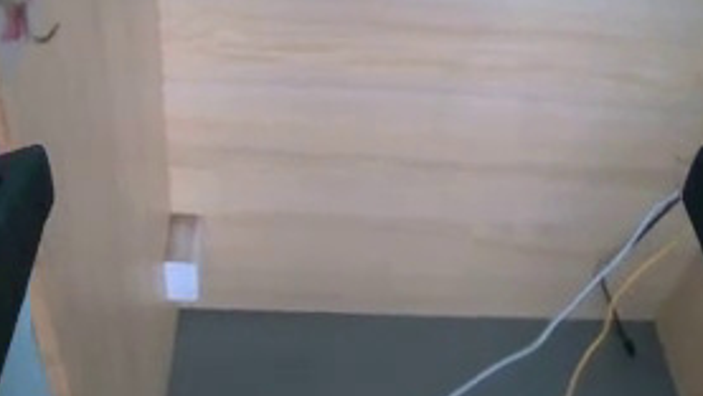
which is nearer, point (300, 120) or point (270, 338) point (300, 120)
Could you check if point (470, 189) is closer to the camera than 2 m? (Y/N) Y
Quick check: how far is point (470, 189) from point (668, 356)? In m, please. about 0.44 m
